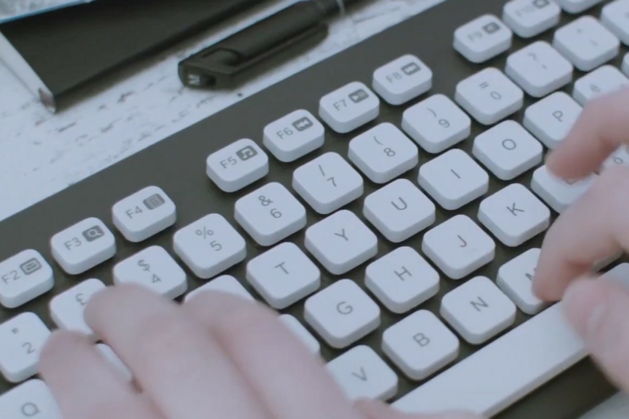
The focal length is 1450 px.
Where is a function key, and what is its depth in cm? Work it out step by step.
Position in the image: (144, 214)
Endpoints: (115, 225), (173, 203)
Size in the image = √((173 − 115)² + (225 − 203)²) = 62 px
Physical size ≈ 1.6 cm
Depth = focal length × physical size ÷ size in the image = 1450 × 1.6 ÷ 62 = 37.4 cm
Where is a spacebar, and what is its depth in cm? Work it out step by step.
Position in the image: (502, 369)
Endpoints: (401, 409), (576, 333)
Size in the image = √((576 − 401)² + (409 − 333)²) = 191 px
Physical size ≈ 4.6 cm
Depth = focal length × physical size ÷ size in the image = 1450 × 4.6 ÷ 191 = 34.9 cm
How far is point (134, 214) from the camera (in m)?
0.367
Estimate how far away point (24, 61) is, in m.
0.415
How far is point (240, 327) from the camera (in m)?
0.333
